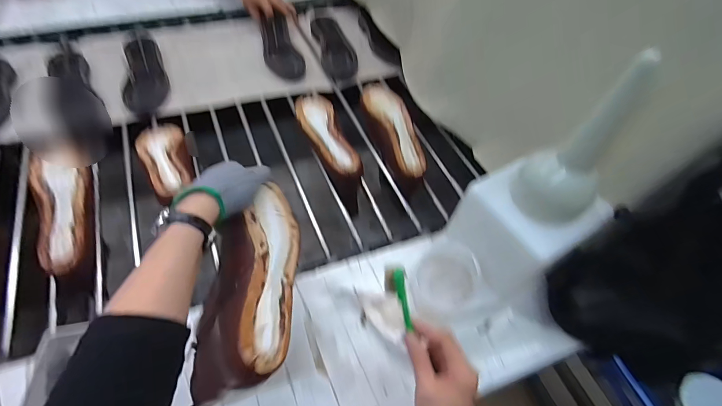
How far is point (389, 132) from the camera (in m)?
0.697
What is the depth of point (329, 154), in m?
0.690
